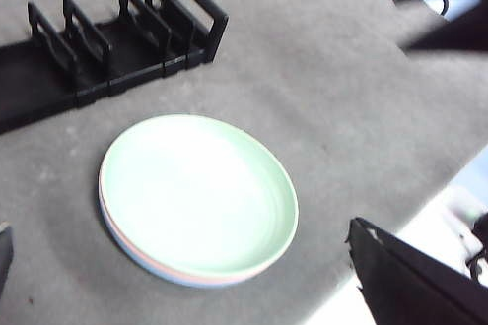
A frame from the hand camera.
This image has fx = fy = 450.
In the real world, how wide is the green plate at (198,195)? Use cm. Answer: ~20.9 cm.
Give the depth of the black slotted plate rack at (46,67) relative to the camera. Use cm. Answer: ~55.5 cm.
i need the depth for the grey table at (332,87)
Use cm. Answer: ~67.7 cm.
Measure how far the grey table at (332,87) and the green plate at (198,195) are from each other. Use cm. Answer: ~31.4 cm.
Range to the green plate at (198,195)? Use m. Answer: ~0.486 m.
